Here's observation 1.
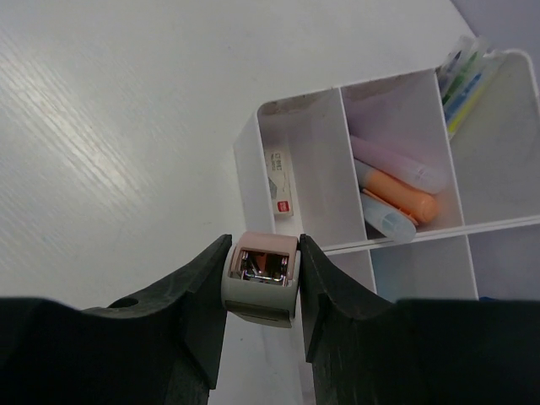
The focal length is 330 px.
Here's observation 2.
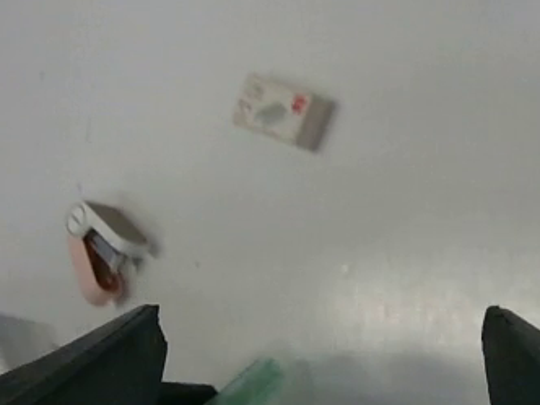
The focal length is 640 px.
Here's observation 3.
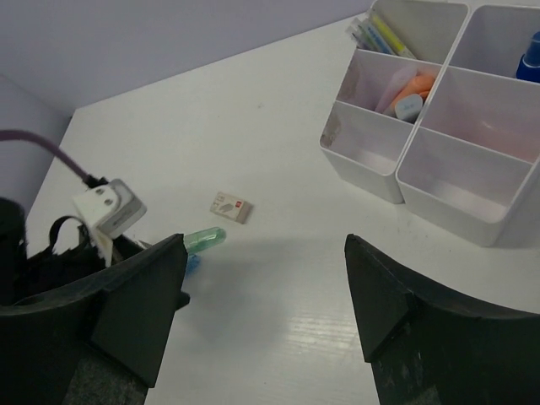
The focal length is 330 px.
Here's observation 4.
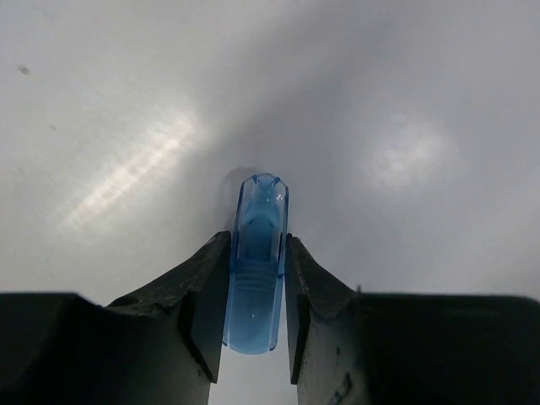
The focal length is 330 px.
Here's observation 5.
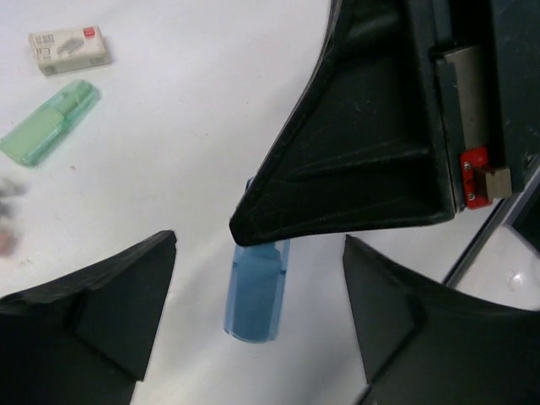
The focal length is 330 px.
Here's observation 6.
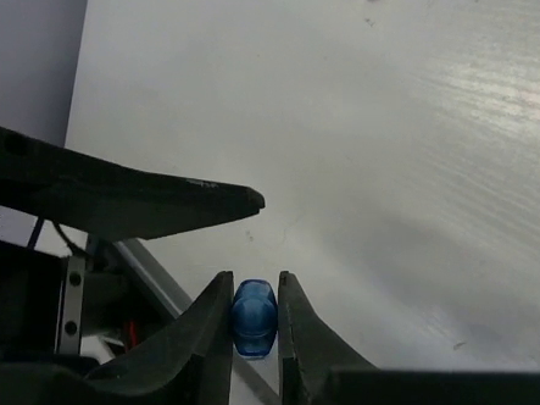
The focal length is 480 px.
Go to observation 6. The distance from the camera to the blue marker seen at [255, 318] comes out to twelve centimetres.
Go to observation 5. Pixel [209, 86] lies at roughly thirty-one centimetres from the camera.
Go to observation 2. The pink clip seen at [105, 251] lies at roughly forty-two centimetres from the camera.
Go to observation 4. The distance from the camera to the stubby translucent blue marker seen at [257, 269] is fourteen centimetres.
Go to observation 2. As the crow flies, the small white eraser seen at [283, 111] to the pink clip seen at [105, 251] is sixteen centimetres.
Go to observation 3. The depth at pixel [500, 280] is thirty centimetres.
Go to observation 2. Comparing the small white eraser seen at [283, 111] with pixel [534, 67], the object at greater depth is the small white eraser seen at [283, 111].
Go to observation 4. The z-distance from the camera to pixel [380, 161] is fifteen centimetres.
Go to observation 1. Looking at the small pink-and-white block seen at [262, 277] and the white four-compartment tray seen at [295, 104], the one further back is the white four-compartment tray.
